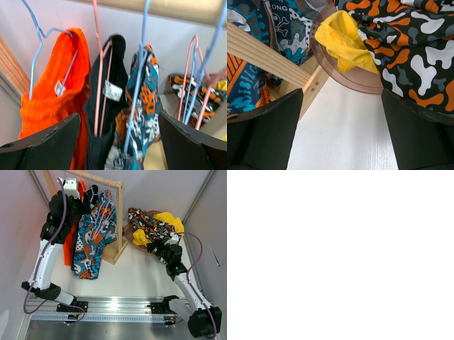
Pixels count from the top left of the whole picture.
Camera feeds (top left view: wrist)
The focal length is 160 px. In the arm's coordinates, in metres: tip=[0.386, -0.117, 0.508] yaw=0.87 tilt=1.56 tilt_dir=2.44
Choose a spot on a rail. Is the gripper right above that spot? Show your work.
Rail: pixel (172, 10)
Going straight down, the gripper lands at: (119, 145)
Error right in the image ~ 0.056 m
Error up in the image ~ 0.084 m
Image right, in the arm's axes = (cos(yaw), sin(yaw)) = (cos(0.87), sin(0.87)) = (0.645, 0.764)
Image up, in the arm's axes = (-sin(yaw), cos(yaw)) = (-0.764, 0.645)
Move = error right * image right + error up * image up = 0.056 * (0.645, 0.764) + 0.084 * (-0.764, 0.645) = (-0.028, 0.097) m
Goal = tip + move = (0.386, -0.117) + (-0.028, 0.097) = (0.358, -0.020) m
Distance to move = sqrt((-0.028)**2 + 0.097**2) = 0.101 m
Lined up (within 0.02 m)? 0.101 >= 0.02, so no
